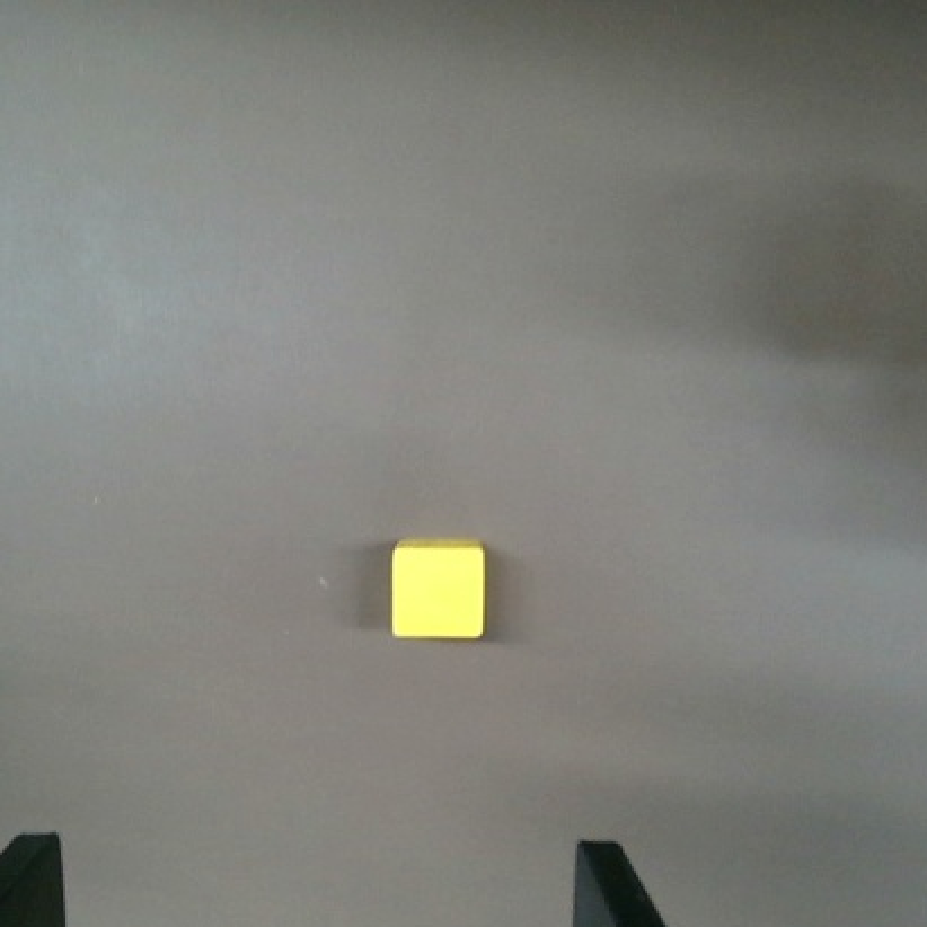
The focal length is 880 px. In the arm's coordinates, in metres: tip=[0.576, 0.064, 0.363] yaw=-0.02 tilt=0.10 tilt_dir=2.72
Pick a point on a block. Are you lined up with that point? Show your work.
Block: at (436, 592)
Spot straight below the gripper: (412, 607)
Gap right in the image ~ 0.014 m
Gap up in the image ~ 0.008 m
Image right, in the arm's axes = (cos(yaw), sin(yaw)) = (cos(-0.02), sin(-0.02)) = (1.000, -0.020)
Image up, in the arm's axes = (-sin(yaw), cos(yaw)) = (0.020, 1.000)
Move = gap right * image right + gap up * image up = 0.014 * (1.000, -0.020) + 0.008 * (0.020, 1.000) = (0.014, 0.008) m
Target = tip + move = (0.576, 0.064) + (0.014, 0.008) = (0.590, 0.072) m
Length of the move = sqrt(0.014**2 + 0.008**2) = 0.016 m
Lined up (within 0.02 m)? 0.016 < 0.02, so yes
